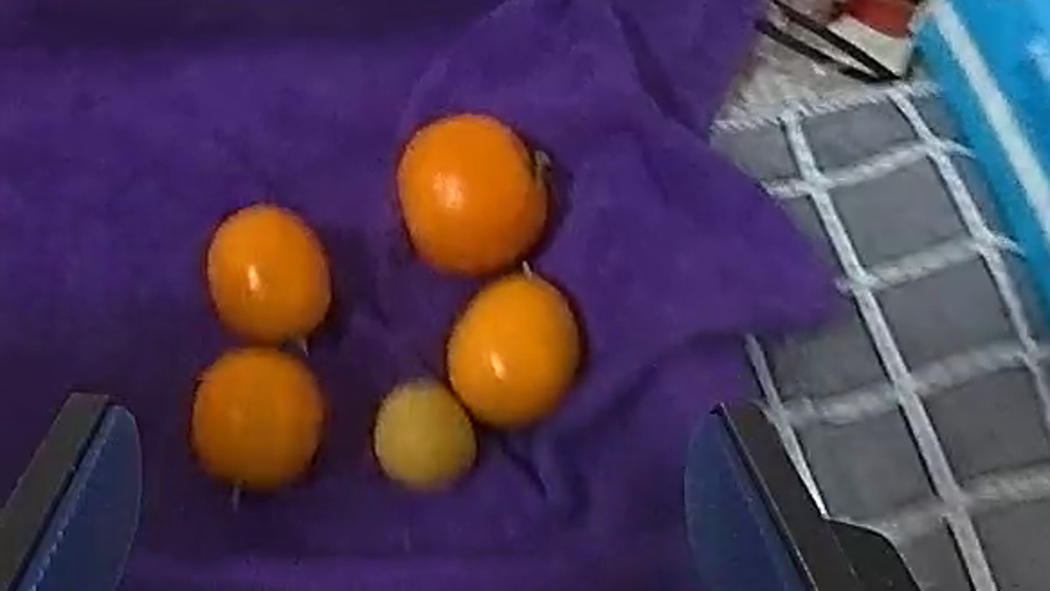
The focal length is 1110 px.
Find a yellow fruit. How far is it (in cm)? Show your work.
Pixel: (427, 442)
Opposite edges: (391, 391), (453, 484)
Size in pixels = sqrt((453 - 391)**2 + (484 - 391)**2) = 112 px
Real size ~ 2.7 cm
Distance = focal length * real size / size in pixels = 1110 * 2.7 / 112 = 26.8 cm
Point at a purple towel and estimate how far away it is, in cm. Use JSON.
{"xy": [8, 157], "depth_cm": 33.2}
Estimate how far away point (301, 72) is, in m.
0.36
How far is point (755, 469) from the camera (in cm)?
9.7
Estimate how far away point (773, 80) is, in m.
0.36
